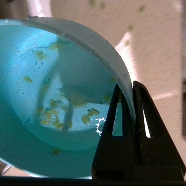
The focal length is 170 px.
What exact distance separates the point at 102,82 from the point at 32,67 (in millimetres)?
63

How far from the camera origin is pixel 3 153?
0.150 meters

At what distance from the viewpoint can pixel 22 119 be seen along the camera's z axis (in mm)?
171

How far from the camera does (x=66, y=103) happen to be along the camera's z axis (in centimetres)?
16.3

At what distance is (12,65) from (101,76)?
0.249 ft

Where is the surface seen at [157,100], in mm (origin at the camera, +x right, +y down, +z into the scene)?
(110, 13, 274)

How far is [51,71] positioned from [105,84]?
0.163 feet

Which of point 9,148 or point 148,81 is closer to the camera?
point 9,148

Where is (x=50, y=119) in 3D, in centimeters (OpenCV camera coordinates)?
(-4.1, 2.7, 17.1)

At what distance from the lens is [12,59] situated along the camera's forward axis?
0.146 meters

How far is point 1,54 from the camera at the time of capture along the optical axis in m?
0.136

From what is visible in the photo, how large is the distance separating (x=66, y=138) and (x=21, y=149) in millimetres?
40

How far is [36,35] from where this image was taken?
0.132 m

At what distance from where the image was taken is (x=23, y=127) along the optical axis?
0.172 meters

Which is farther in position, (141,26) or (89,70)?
(141,26)

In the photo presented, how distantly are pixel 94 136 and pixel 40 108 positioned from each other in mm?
59

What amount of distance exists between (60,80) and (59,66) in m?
0.013

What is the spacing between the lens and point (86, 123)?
16.6 centimetres

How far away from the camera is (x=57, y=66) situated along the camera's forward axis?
15.0 centimetres

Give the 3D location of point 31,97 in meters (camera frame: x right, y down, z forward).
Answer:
(-0.057, 0.004, 0.165)
